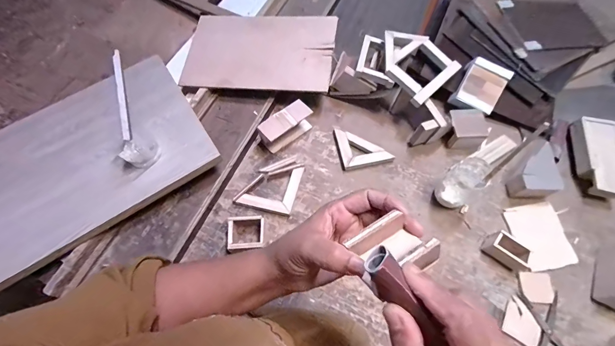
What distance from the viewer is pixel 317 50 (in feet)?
2.19

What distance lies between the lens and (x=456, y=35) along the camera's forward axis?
2.266ft

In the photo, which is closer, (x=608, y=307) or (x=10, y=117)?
(x=608, y=307)

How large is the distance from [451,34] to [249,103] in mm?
494

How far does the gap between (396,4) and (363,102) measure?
30.2 centimetres

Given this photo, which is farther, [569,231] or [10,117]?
[10,117]

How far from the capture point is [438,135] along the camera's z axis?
0.63 m

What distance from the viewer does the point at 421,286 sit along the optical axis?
182 millimetres

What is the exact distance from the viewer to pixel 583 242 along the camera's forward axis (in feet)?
1.82

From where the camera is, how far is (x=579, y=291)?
0.52 meters

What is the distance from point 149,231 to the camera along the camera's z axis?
1.829 feet

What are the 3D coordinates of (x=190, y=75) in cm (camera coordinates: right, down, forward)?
(-26.2, -21.8, 66.6)

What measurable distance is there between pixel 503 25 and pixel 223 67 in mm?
663

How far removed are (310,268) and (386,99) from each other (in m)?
0.50

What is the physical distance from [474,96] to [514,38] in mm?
203

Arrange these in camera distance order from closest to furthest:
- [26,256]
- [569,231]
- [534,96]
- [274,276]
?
[274,276]
[26,256]
[569,231]
[534,96]

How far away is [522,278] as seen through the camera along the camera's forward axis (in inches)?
20.57

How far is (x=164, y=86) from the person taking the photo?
64.0cm

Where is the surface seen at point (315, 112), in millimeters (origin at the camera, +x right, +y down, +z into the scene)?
(19, -138, 678)

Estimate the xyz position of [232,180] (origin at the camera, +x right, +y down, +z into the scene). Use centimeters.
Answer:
(-15.6, 1.6, 61.2)

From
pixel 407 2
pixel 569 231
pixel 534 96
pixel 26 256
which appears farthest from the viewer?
pixel 407 2

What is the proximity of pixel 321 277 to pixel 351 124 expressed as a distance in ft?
1.46

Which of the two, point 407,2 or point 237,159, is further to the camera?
point 407,2
